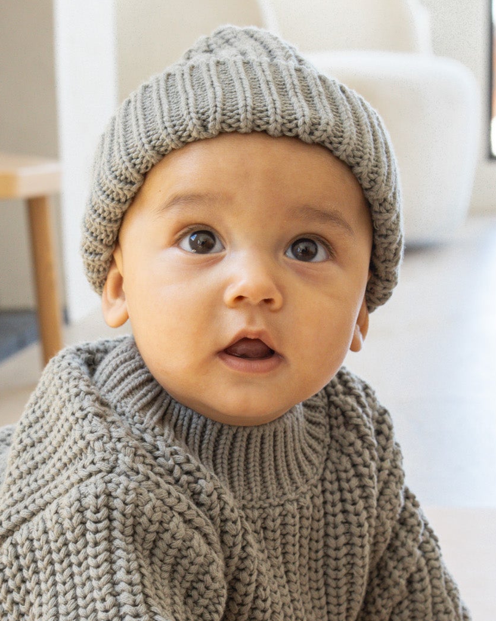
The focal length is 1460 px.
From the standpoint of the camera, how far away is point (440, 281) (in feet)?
12.7

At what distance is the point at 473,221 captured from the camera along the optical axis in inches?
218

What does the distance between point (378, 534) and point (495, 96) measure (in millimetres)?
5212

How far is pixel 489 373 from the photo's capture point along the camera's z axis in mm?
2658

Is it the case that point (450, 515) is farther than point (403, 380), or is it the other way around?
point (403, 380)

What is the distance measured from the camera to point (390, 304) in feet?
11.4

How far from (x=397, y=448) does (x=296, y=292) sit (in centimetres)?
24

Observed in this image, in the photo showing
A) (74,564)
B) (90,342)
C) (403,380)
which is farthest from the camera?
(403,380)

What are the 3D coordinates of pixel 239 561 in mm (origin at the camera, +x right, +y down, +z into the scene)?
(-5, 155, 897)

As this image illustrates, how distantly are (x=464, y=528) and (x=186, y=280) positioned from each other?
80 centimetres

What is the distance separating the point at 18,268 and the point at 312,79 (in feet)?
7.96

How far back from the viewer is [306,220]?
89 centimetres

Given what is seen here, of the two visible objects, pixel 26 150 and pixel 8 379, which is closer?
pixel 8 379

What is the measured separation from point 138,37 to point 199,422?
3.33 meters

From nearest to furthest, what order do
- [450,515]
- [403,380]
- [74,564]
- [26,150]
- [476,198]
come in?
1. [74,564]
2. [450,515]
3. [403,380]
4. [26,150]
5. [476,198]

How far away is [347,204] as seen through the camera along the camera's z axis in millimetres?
909

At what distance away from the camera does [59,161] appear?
2.99 meters

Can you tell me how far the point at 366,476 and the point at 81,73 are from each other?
248 centimetres

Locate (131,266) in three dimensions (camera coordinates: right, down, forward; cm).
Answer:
(-7, -3, 91)

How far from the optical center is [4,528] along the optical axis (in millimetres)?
882

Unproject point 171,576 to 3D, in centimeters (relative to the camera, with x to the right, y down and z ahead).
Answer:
(-5, 16, 86)

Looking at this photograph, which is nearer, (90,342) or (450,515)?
(90,342)

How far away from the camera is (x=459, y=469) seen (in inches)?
79.6
